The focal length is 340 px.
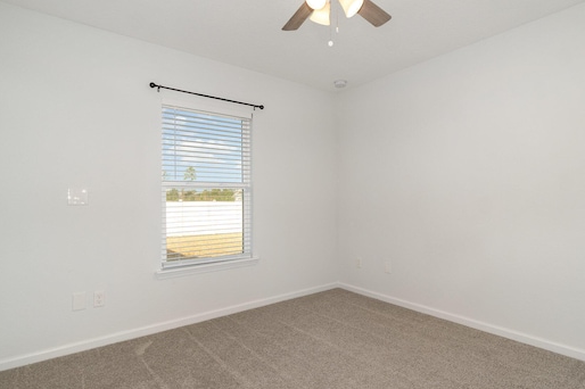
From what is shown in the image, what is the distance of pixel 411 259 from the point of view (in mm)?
3579

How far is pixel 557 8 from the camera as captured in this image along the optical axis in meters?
2.42

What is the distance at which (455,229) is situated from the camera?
10.4 feet

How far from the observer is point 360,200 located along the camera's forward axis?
4190mm

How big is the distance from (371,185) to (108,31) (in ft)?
9.88

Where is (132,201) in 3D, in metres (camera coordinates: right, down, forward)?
(-1.37, 0.06, 3.03)

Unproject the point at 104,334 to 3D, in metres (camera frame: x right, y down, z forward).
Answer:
(-1.52, 1.14, 2.87)

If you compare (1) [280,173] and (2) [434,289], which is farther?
(1) [280,173]

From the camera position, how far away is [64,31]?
2.74 meters

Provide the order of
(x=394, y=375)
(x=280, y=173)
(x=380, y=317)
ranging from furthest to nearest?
(x=280, y=173), (x=380, y=317), (x=394, y=375)

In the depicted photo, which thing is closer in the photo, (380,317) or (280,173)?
(380,317)

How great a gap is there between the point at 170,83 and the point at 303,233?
86.6 inches

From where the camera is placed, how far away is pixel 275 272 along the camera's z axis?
393 centimetres

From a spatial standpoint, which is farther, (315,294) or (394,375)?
(315,294)

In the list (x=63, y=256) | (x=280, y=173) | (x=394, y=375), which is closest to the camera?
(x=394, y=375)

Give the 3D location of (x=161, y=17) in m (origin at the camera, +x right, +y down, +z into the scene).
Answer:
(-1.02, -1.38, 2.69)

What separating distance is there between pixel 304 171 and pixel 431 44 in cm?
195

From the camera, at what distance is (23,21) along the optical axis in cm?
259

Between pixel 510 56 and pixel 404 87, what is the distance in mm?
1076

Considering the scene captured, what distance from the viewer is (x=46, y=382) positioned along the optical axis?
2.31 meters

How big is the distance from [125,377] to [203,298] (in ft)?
3.59

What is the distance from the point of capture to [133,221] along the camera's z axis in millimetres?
3031

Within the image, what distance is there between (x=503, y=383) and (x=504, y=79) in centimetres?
235
